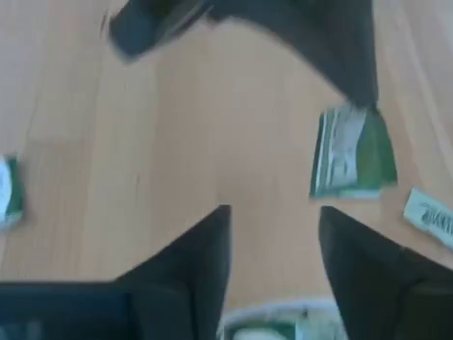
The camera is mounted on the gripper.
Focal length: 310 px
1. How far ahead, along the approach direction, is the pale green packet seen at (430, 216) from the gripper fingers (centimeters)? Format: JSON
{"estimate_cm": 14.7}
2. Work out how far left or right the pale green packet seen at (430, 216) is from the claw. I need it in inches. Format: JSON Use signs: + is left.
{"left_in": -5.9}
